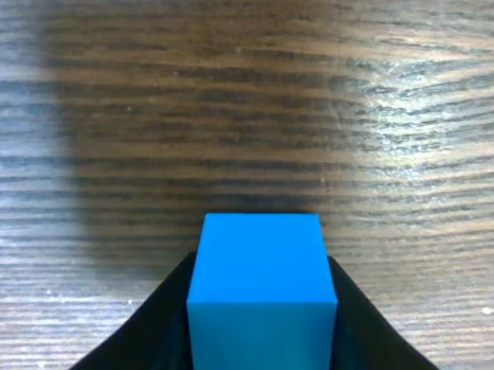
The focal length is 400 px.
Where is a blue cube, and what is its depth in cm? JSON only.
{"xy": [262, 298], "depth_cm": 6.9}
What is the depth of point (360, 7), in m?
0.073
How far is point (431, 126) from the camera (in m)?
0.083
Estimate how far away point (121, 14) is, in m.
0.072
